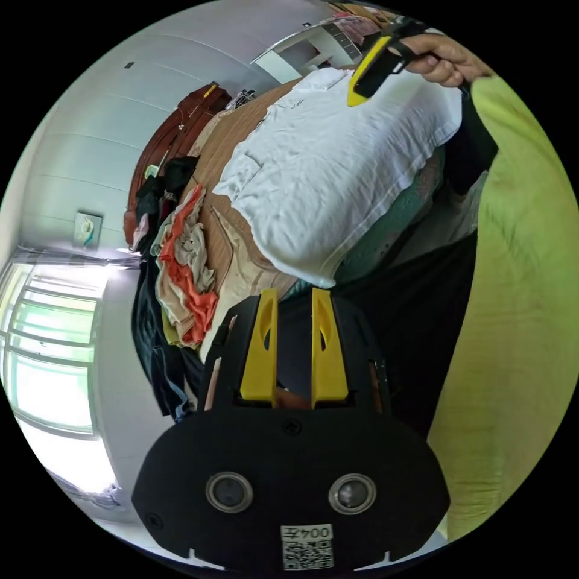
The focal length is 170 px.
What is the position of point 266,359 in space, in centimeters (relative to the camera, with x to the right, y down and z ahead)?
(-1.2, 2.9, 7.4)

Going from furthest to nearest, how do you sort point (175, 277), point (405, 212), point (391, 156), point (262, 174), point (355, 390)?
point (175, 277), point (262, 174), point (405, 212), point (391, 156), point (355, 390)

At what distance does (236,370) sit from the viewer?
68 mm

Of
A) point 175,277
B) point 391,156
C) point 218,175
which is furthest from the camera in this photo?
point 218,175

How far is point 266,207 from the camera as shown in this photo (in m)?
0.298

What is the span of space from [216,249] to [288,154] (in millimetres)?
334

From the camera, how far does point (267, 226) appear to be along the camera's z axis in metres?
0.257

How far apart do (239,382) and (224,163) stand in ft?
2.897

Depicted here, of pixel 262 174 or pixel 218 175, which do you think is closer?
pixel 262 174

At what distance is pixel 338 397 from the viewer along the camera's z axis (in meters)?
0.060

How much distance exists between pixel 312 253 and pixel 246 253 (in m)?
0.146

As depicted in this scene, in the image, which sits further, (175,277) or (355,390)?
(175,277)

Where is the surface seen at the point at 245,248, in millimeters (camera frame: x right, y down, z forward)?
(-98, -96, 338)

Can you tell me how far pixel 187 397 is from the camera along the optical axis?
39.2cm

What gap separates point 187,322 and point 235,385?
472mm

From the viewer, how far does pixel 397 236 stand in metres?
0.354

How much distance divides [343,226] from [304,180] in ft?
0.300

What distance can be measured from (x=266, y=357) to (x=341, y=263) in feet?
0.876

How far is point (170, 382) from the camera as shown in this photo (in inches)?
15.72

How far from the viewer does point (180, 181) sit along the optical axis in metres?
1.124

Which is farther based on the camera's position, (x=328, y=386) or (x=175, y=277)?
(x=175, y=277)

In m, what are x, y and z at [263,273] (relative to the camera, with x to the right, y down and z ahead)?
(-0.045, -0.034, 0.266)

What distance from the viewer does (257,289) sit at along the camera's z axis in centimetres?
28.0
